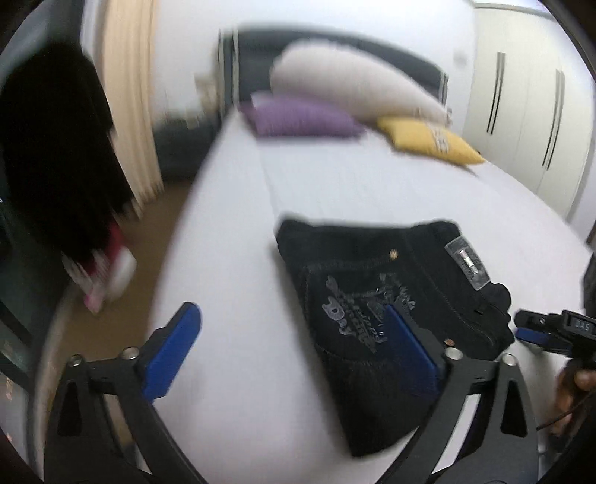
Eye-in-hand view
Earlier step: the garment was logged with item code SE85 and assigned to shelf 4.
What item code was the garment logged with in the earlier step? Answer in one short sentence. The garment was logged with item code SE85.
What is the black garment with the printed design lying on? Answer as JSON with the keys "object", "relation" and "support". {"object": "black garment", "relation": "on", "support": "bed"}
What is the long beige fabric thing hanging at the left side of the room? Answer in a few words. a curtain
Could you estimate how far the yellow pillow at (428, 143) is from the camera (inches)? 29
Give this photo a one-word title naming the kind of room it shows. Bedroom
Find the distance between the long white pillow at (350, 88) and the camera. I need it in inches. 38
